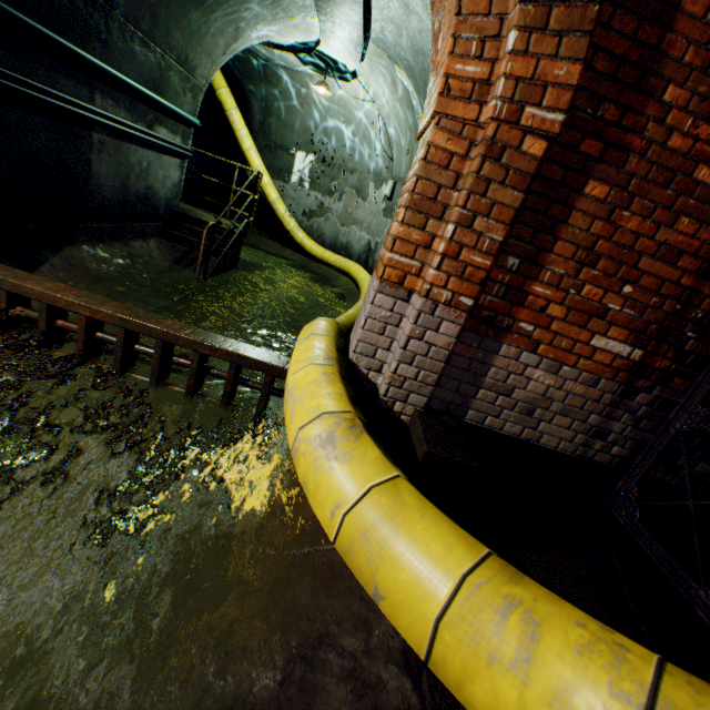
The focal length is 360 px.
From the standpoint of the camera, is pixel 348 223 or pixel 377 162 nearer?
pixel 377 162

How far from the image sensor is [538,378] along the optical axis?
257 centimetres

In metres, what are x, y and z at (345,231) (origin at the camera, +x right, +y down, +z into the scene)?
(-0.29, -3.75, 10.77)

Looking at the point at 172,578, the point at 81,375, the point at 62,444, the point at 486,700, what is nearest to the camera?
the point at 486,700

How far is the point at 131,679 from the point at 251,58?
38.8 feet

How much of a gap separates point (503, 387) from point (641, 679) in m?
1.91

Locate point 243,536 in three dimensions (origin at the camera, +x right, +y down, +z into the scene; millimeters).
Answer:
(-643, 1046, 2047)

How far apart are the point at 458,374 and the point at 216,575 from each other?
191cm

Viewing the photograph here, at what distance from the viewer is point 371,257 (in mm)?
9695

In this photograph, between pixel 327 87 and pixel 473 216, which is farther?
pixel 327 87

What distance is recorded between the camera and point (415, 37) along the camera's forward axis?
16.3ft

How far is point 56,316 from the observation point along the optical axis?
286cm

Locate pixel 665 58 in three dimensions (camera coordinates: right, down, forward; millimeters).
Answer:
(1662, -1591, 1903)

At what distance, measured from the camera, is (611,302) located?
2.36 meters

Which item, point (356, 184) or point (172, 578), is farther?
point (356, 184)

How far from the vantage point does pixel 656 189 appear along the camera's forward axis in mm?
2121

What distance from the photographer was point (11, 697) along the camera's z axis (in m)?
1.43

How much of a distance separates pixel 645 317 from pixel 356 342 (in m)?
1.96

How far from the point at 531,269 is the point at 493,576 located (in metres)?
1.88

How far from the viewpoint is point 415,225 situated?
2.28 metres

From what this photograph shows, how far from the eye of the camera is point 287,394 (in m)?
2.12

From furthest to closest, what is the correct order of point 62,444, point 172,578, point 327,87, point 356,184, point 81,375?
point 356,184, point 327,87, point 81,375, point 62,444, point 172,578

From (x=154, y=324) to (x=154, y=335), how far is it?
9cm
